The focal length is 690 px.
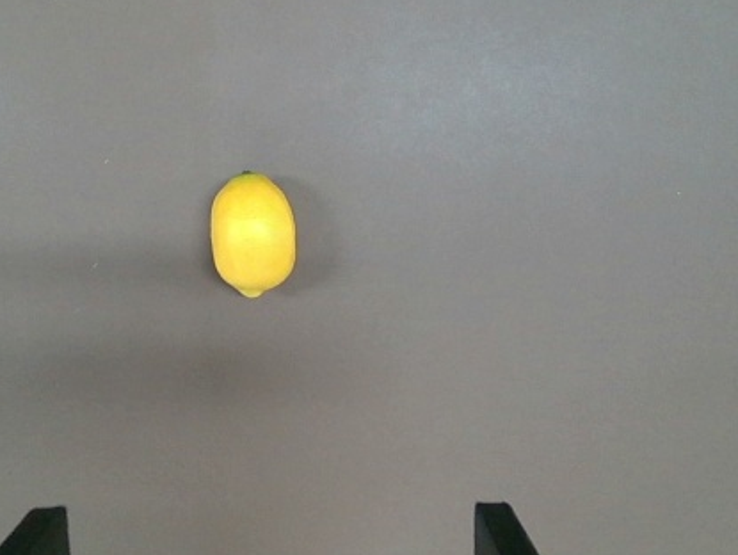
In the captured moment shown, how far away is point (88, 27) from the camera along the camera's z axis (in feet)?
1.656

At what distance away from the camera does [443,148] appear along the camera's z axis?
1.745 ft

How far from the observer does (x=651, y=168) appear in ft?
1.774

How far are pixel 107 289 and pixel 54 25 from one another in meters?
0.207

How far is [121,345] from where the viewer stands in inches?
21.57

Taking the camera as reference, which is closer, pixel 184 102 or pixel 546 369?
pixel 184 102

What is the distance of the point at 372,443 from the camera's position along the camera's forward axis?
22.49 inches

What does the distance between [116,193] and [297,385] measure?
8.30 inches

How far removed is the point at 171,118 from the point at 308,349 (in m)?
0.211

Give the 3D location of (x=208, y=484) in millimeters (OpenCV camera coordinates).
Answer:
(-135, 174, 571)

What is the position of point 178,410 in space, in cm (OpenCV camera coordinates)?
(-15.7, 10.9, 55.9)

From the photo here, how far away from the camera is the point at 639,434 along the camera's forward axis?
0.578m

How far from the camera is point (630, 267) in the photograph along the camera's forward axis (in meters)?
0.553

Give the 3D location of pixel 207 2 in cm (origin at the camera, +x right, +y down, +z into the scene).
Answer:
(-12.2, -20.7, 50.6)

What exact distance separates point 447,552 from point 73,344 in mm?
357

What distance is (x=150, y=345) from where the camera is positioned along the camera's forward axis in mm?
549

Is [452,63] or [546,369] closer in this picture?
[452,63]

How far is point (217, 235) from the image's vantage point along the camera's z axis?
0.486m

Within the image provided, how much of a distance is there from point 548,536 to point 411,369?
187 mm

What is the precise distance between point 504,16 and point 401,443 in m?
0.344

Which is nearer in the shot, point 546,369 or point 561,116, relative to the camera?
point 561,116
